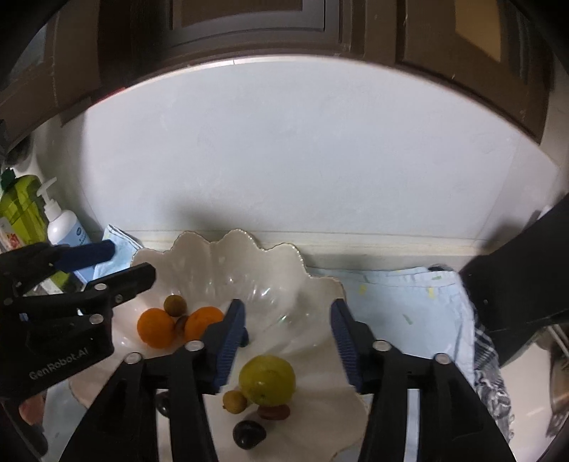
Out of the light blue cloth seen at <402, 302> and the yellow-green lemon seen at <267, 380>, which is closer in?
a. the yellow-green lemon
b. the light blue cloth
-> a
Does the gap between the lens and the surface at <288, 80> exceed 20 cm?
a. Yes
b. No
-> b
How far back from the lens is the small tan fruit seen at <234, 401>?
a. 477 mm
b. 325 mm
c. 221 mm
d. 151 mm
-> d
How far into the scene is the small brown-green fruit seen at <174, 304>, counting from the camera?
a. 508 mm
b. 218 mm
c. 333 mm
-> b
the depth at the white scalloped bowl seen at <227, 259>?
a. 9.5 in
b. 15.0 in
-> a
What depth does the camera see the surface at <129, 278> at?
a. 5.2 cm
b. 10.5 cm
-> b
